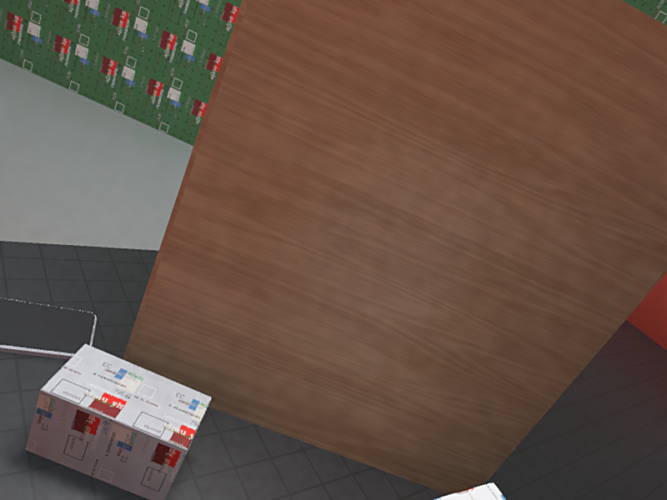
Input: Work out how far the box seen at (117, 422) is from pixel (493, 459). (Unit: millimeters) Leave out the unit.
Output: 398
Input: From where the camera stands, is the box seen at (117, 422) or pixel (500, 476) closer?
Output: box seen at (117, 422)
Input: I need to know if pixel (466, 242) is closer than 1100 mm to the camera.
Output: yes
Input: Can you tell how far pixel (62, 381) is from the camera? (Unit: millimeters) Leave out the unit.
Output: 401
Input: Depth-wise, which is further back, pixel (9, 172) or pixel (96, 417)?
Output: pixel (9, 172)
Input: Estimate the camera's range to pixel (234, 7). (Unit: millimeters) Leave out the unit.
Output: 2594
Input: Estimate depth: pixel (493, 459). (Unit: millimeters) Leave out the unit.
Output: 554
